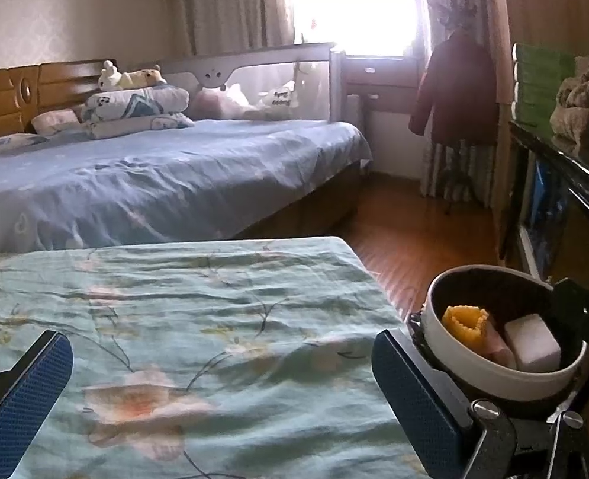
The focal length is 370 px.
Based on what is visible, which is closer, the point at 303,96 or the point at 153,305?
the point at 153,305

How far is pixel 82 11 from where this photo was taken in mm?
2217

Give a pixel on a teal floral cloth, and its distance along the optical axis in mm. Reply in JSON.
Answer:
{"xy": [177, 313], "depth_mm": 381}

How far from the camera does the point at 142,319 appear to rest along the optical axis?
364mm

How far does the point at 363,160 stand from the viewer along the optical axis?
2.014 m

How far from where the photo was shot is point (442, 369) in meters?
0.310

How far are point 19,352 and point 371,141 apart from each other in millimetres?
2758

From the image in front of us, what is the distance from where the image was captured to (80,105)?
235.1 cm

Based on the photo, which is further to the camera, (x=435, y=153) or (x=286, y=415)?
(x=435, y=153)

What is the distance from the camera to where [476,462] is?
5.6 centimetres

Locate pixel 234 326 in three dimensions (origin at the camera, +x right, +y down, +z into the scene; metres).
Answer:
(-0.060, 0.090, 0.366)

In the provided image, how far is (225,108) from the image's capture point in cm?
233.1

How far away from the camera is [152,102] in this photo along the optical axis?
177.7 cm

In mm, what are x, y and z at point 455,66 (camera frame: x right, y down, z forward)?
(1008, -987, 1858)

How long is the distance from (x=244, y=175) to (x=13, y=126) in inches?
80.95

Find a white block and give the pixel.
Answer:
(531, 342)

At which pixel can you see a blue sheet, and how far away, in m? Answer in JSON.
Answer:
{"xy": [142, 182], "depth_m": 0.736}

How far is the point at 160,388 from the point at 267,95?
214.6cm

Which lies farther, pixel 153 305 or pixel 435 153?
pixel 435 153

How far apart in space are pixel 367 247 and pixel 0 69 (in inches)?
104.97
